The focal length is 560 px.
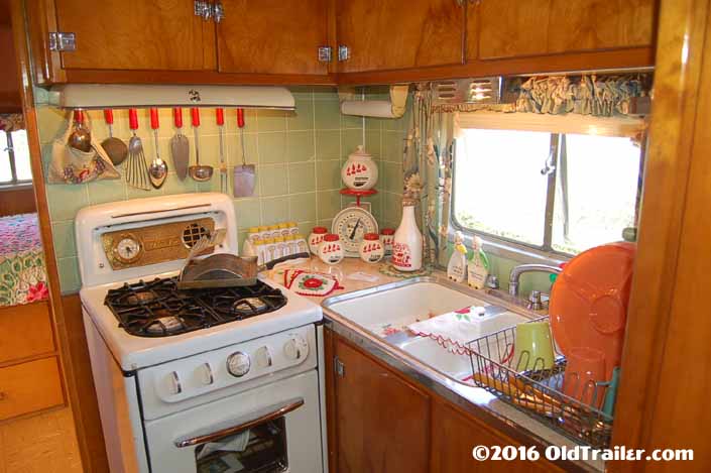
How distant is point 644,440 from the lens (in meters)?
0.91

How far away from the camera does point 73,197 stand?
1923mm

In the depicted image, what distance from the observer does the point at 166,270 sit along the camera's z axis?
210cm

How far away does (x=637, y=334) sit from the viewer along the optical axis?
0.89m

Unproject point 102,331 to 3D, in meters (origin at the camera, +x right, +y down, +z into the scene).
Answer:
(-0.76, 0.29, 1.69)

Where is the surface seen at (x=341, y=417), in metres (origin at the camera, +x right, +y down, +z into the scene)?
(-0.05, 0.60, 1.86)

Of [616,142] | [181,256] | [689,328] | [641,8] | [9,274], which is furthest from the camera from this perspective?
[9,274]

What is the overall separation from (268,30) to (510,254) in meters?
1.09

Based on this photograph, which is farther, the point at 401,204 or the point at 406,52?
the point at 401,204

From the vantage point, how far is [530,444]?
3.77 ft

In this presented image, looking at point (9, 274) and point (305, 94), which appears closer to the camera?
point (305, 94)

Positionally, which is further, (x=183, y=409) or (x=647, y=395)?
(x=183, y=409)

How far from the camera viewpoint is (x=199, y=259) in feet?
6.57

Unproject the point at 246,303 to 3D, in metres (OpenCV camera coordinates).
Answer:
(-0.35, 0.22, 1.81)

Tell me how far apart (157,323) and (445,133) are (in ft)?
3.85

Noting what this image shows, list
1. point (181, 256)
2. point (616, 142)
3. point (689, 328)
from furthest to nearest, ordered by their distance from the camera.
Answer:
point (181, 256) → point (616, 142) → point (689, 328)

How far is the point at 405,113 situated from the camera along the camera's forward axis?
2240 millimetres

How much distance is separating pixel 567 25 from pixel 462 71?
1.11ft

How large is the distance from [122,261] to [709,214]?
1791 millimetres

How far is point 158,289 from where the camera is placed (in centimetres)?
195

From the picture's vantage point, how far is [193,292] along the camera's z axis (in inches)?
75.2

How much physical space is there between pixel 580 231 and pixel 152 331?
1301mm

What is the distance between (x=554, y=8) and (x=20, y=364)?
9.99 ft
